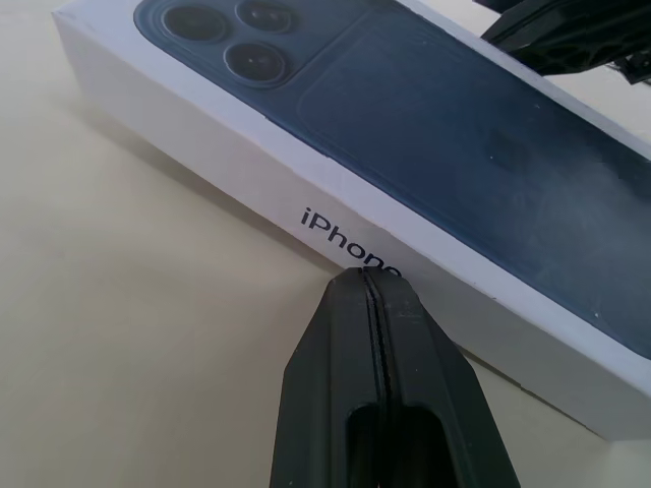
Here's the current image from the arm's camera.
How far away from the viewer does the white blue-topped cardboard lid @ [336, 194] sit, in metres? Roughly 0.083 m
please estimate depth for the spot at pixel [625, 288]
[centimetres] Roughly 9.2 cm
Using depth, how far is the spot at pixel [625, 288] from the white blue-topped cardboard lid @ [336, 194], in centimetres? Roughly 7.1 cm
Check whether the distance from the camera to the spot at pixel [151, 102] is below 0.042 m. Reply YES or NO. NO
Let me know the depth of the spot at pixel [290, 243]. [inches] Roughly 4.4 in
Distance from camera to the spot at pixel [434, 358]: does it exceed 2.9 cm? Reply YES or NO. YES
